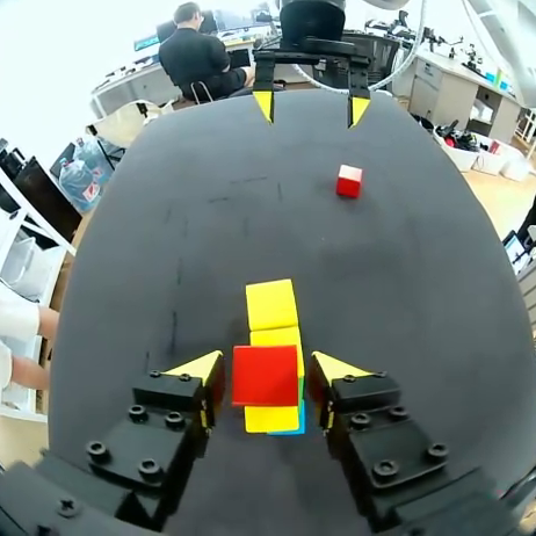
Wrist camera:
The vector from the yellow cube at <272, 303> to the red cube at <349, 175> has a length of 22.0 cm.
The real-world width of the yellow cube at <272, 303> is close to 3.0 cm.
The yellow cube at <272, 303> lies at roughly 15.3 cm from the camera.
The camera depth at the red cube at <349, 175> is 28.9 cm.
